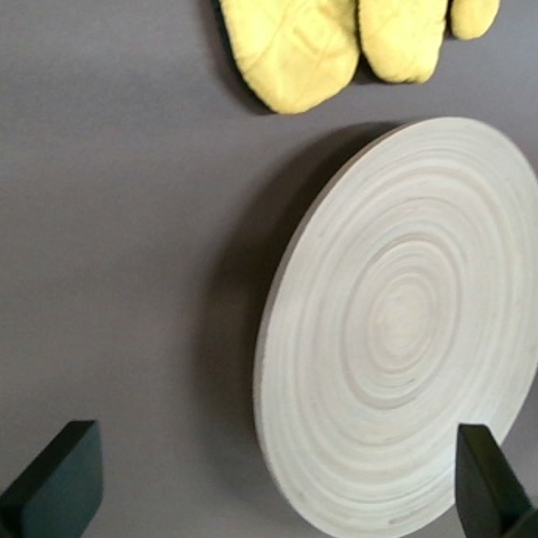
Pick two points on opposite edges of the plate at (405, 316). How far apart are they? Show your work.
Actual size ≈ 28.8 cm
Edge pixels: (330, 534), (478, 122)
Apparent size = √((478 − 330)² + (534 − 122)²) = 438 px
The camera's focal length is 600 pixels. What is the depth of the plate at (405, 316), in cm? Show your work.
Depth = focal length × actual size / apparent size = 600 × 28.8 / 438 = 39.5 cm
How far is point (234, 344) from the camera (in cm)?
36.5
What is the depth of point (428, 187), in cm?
41.4
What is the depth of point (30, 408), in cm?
29.2
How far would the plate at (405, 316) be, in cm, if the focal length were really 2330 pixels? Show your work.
Depth = focal length × actual size / apparent size = 2330 × 28.8 / 438 = 153.2 cm
